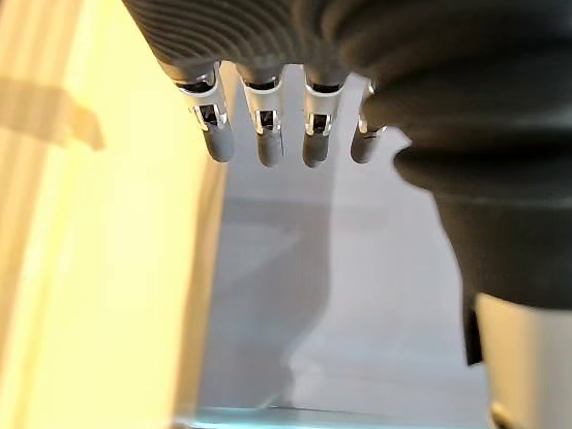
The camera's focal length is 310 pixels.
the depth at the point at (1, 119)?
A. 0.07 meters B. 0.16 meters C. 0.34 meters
B
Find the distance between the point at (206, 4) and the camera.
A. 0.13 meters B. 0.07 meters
B
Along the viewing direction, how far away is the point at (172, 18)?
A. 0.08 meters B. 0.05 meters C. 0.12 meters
A
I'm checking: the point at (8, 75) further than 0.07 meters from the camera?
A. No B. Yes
B
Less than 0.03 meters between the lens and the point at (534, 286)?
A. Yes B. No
B
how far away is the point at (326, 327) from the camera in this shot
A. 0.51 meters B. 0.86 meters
B
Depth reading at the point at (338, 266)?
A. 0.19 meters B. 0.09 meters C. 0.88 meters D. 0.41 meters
C
